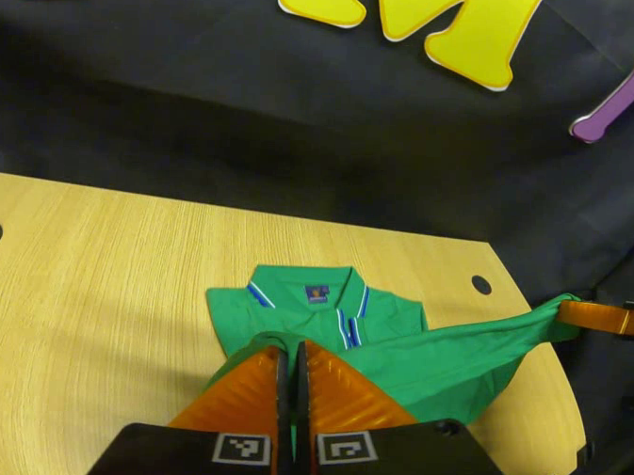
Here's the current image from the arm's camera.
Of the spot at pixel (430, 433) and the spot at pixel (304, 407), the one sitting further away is the spot at pixel (304, 407).
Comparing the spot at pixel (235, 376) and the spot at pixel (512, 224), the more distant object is the spot at pixel (512, 224).
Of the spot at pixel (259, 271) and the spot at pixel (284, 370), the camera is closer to the spot at pixel (284, 370).
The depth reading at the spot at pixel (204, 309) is 33 centimeters.
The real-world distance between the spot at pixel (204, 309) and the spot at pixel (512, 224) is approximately 63 centimeters.
